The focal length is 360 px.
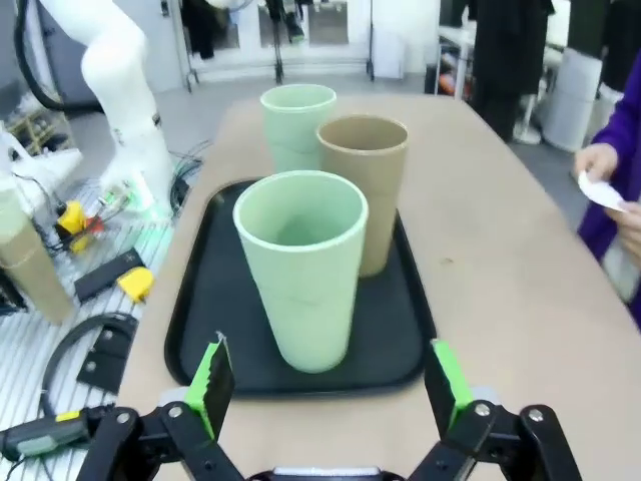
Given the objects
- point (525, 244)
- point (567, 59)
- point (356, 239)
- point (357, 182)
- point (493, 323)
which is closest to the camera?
point (356, 239)

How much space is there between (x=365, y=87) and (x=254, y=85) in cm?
117.2

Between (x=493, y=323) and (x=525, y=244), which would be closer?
(x=493, y=323)

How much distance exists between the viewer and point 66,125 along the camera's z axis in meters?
2.649

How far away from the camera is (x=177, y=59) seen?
10.741 ft

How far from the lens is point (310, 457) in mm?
259

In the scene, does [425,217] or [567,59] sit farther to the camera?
[567,59]

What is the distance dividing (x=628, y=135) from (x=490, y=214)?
314mm

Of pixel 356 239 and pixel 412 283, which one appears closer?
pixel 356 239

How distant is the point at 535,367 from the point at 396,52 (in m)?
3.803

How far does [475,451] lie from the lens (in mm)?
76

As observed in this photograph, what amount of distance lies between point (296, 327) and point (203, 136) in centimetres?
272.8

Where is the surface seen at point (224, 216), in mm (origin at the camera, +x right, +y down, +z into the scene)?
(-140, -46, 491)

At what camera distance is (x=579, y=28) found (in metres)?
1.906

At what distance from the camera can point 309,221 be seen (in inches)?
11.26

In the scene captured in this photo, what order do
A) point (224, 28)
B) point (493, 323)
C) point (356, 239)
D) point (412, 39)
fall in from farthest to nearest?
point (412, 39) > point (224, 28) > point (493, 323) > point (356, 239)

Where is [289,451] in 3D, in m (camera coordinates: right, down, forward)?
(-0.029, 0.163, 0.263)

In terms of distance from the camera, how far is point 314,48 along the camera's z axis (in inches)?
138.47

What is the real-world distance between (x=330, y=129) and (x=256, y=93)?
3.407m

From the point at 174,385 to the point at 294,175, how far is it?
22.2cm

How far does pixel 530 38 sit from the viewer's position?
1.513 meters

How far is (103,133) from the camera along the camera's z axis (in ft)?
9.738

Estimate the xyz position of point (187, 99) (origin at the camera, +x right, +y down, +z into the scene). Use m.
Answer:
(-1.420, -1.551, 3.351)
